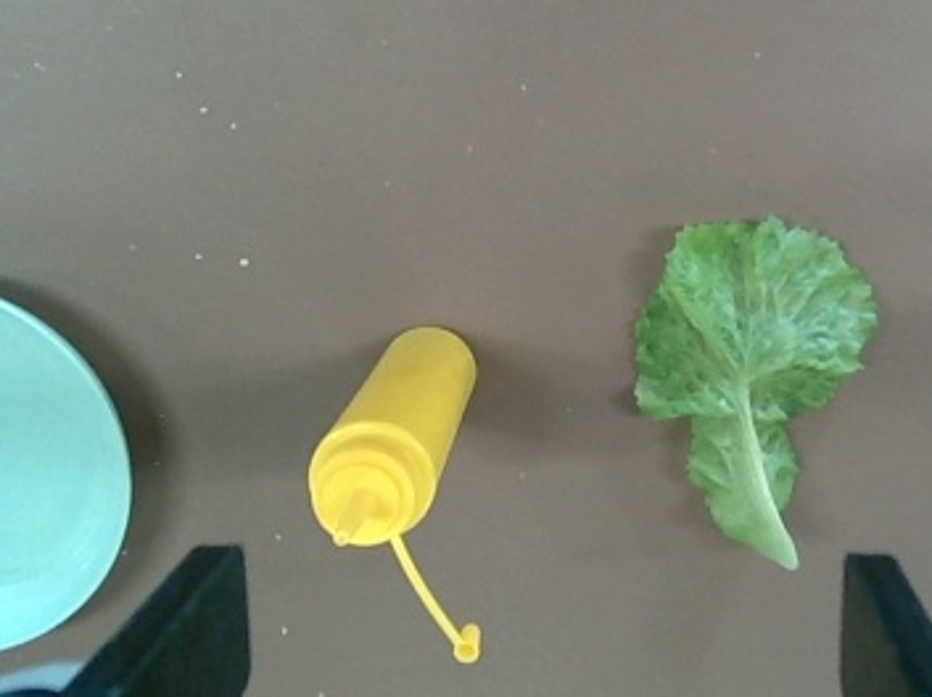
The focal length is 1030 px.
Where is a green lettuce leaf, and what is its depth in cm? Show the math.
Position in the image: (759, 318)
Edge pixels: (701, 490), (788, 227)
Size in pixels = √((788 − 701)² + (490 − 227)²) = 277 px
Real size ≈ 13.9 cm
Distance = focal length × real size / size in pixels = 1030 × 13.9 / 277 = 51.7 cm
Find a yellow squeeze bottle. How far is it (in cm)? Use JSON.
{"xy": [378, 465], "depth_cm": 36.8}
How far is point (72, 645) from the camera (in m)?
0.543
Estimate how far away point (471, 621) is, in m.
0.544
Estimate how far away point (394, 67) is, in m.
0.492
